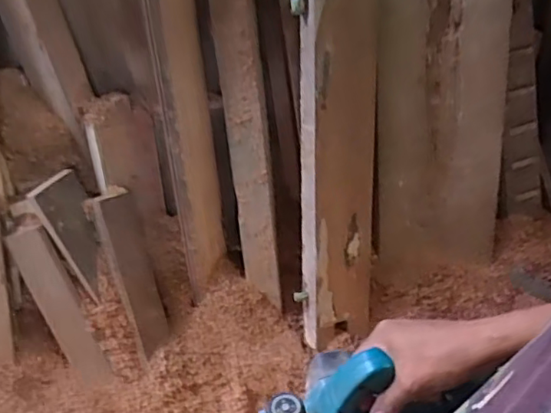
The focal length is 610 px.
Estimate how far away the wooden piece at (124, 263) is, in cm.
129.7
